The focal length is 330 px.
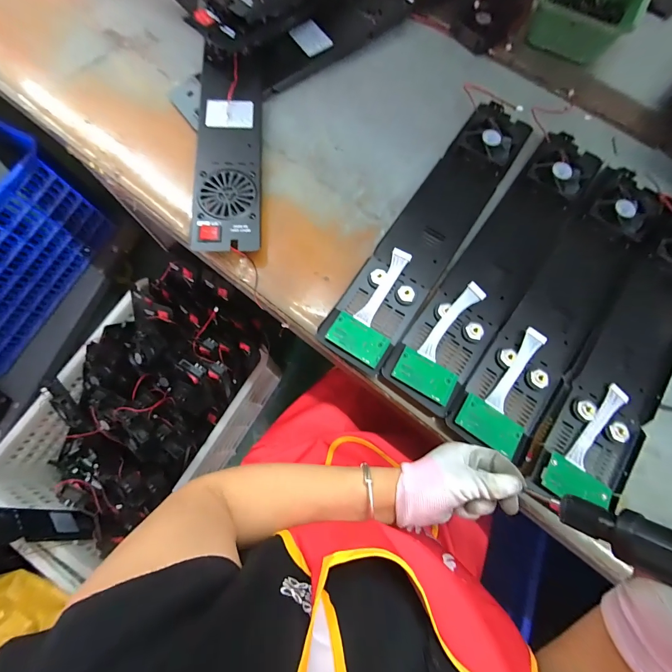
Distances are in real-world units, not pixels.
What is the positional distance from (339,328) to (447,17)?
2.154 ft

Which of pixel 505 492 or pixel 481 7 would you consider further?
pixel 481 7

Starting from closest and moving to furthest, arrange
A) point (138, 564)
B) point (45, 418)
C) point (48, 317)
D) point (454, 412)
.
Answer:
point (138, 564), point (454, 412), point (45, 418), point (48, 317)

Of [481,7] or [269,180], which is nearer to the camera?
[269,180]

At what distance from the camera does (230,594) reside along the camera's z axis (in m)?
0.195

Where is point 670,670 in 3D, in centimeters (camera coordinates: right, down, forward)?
(22.6, 22.6, 23.5)

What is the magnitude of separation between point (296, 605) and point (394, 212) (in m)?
0.476

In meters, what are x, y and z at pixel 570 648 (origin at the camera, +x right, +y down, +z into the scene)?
(0.206, 0.274, 0.303)

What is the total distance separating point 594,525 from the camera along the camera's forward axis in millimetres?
275

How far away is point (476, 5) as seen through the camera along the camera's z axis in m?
0.601

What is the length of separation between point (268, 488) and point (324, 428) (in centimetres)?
24.7

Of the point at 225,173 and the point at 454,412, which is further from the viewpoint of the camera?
the point at 225,173

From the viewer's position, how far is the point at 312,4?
1.856ft

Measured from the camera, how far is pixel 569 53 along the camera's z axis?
1.928 ft

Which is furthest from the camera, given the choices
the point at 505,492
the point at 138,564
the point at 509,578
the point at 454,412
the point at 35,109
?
the point at 509,578

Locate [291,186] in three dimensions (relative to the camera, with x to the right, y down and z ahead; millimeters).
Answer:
(-69, -235, 517)

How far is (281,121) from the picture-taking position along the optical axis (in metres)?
0.538

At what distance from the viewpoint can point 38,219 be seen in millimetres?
910

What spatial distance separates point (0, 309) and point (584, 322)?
137.2 centimetres

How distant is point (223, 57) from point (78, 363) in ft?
2.554

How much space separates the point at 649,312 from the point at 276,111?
63.3cm

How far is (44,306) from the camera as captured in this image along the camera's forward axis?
1.048m

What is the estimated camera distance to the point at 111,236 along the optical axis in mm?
1122
